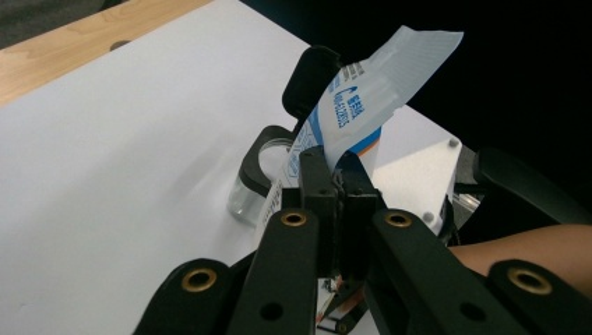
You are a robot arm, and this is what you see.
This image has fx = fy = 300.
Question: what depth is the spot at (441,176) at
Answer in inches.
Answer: 7.0 inches.

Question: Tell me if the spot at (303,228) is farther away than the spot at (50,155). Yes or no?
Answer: No.

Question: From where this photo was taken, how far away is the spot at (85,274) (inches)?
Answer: 9.7 inches.

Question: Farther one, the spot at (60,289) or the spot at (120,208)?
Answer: The spot at (120,208).

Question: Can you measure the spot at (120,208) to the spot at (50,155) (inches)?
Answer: 3.4 inches.

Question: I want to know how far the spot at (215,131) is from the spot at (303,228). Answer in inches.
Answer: 12.7 inches.

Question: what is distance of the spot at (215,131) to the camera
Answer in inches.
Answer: 14.6 inches.

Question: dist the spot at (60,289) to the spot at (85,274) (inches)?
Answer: 0.7 inches.

